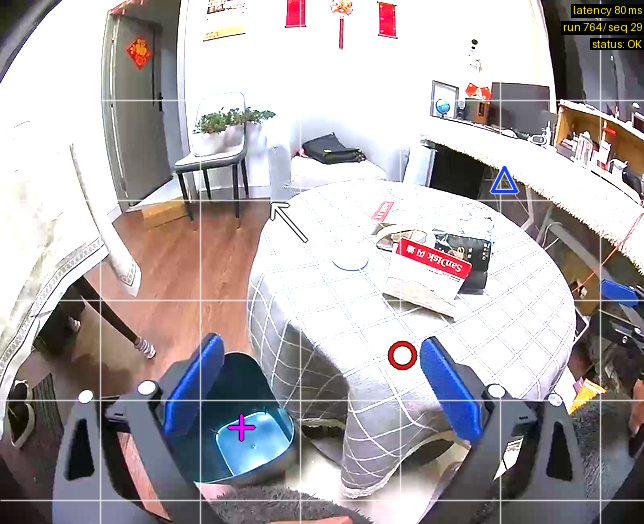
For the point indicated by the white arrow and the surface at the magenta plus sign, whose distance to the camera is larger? point indicated by the white arrow
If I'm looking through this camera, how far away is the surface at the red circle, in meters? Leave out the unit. 0.2
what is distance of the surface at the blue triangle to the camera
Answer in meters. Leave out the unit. 1.3
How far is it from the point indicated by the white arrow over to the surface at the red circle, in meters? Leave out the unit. 1.2
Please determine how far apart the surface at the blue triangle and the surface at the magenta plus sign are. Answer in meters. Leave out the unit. 1.9
